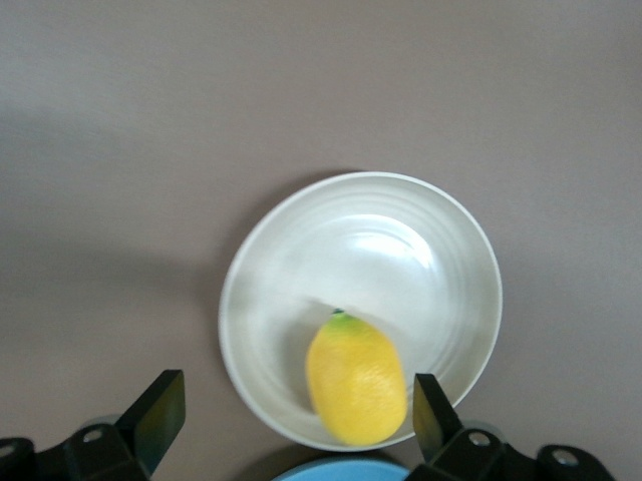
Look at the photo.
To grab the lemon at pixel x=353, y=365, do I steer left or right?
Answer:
Right
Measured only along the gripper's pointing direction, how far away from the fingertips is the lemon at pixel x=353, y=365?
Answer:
Approx. 0.067 m
